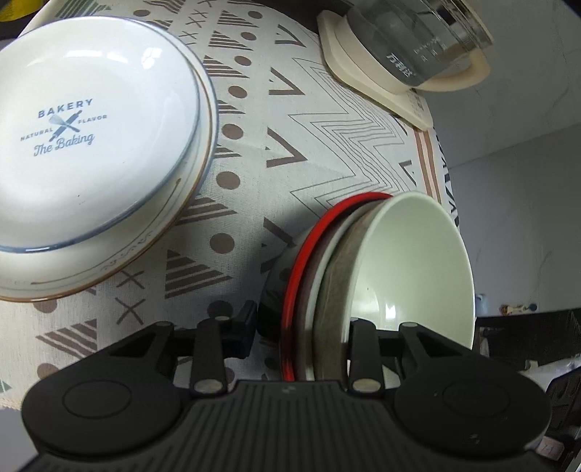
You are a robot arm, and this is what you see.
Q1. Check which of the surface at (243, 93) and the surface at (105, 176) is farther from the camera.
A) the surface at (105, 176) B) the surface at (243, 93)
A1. B)

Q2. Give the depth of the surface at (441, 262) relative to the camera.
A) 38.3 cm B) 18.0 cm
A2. B)

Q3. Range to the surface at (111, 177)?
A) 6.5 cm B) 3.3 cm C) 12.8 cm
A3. C)

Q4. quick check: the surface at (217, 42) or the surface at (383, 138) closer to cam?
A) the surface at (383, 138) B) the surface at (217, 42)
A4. B)

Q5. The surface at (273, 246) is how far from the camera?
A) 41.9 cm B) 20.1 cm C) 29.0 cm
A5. B)

